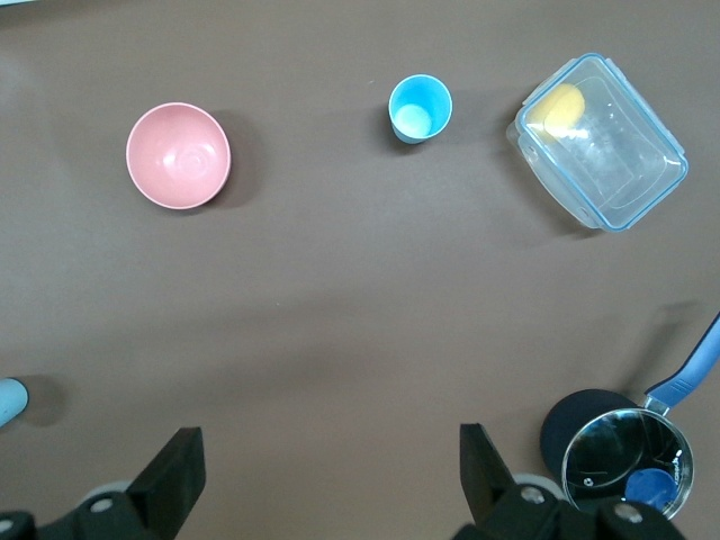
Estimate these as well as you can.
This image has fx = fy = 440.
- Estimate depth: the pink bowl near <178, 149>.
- 58.9 cm
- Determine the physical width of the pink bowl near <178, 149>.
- 13.1 cm
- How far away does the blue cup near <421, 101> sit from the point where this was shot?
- 58.1 cm
